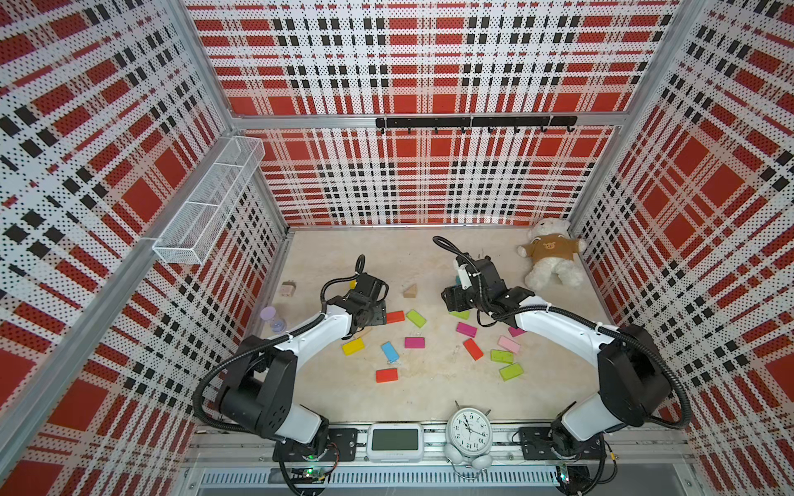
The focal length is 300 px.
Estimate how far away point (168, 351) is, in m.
0.692
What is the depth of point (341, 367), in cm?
88.4
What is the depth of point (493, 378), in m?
0.858
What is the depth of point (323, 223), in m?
1.250
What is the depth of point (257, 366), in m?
0.477
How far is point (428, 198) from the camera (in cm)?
119.4
